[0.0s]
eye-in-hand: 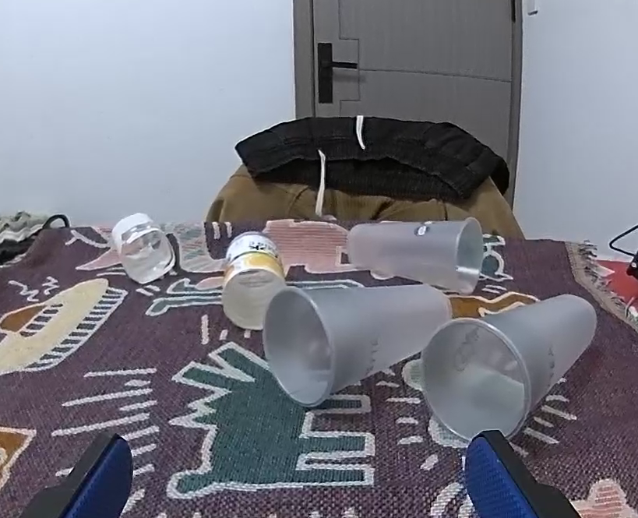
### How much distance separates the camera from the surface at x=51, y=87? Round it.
6 feet.

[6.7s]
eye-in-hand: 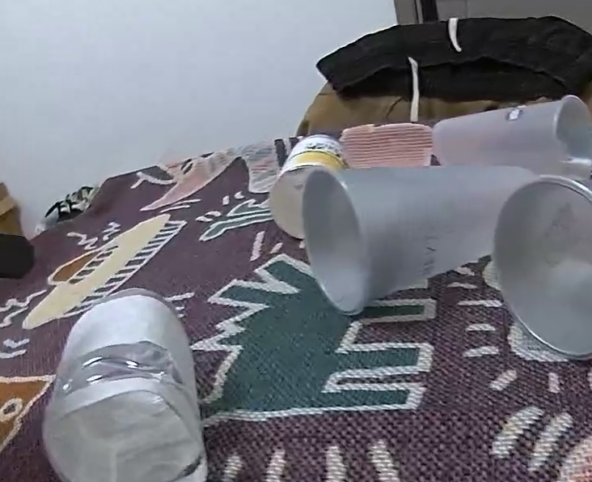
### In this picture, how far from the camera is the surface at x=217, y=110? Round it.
7 feet.

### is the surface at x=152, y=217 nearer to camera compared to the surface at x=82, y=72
Yes.

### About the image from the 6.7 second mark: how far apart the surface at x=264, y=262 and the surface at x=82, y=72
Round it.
7 feet.

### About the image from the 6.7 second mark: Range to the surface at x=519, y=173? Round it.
1 foot.

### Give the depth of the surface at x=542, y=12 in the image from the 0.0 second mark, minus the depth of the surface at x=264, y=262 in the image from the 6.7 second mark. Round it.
4 feet.

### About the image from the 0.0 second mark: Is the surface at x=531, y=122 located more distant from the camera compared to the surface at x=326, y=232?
Yes.

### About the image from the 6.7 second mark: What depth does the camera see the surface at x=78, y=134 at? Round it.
7 feet.

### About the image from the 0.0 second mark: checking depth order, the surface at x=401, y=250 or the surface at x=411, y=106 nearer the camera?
The surface at x=401, y=250.

